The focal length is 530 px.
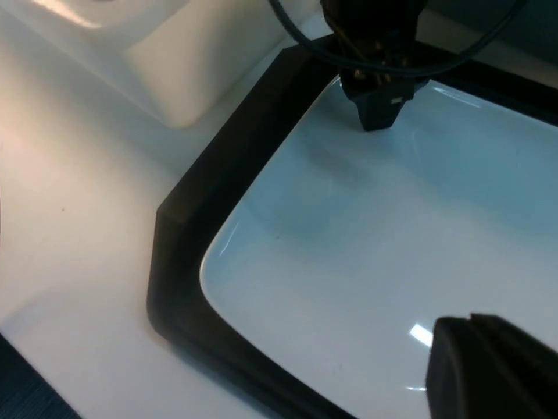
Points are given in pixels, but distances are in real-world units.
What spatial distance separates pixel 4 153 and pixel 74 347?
0.637 feet

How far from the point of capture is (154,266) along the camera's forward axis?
1.243ft

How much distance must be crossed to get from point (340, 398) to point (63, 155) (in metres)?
0.299

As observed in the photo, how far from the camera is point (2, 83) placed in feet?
1.628

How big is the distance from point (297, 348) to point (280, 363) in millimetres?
15

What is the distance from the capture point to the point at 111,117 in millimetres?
458

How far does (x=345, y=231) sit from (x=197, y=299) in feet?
0.376

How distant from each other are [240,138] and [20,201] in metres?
0.190

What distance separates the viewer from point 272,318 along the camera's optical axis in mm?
354

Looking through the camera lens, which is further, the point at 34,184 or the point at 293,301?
the point at 34,184

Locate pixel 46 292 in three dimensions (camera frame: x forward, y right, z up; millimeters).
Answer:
(389, -171, -61)

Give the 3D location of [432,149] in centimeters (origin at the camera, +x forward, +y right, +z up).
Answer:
(39.7, 11.5, 4.5)

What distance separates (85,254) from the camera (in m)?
0.399

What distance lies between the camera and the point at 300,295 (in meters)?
0.359

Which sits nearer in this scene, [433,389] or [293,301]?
[433,389]

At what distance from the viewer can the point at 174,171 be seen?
42.3cm

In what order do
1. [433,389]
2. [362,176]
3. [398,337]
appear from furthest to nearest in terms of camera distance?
[362,176] → [398,337] → [433,389]

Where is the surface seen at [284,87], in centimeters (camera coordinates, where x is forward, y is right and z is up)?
(41.6, 0.4, 9.6)

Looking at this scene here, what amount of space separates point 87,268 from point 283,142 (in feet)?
0.583

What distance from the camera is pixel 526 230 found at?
35.8 centimetres

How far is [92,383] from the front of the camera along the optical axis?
0.352 metres

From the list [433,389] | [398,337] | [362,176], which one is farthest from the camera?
[362,176]

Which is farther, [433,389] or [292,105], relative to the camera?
[292,105]
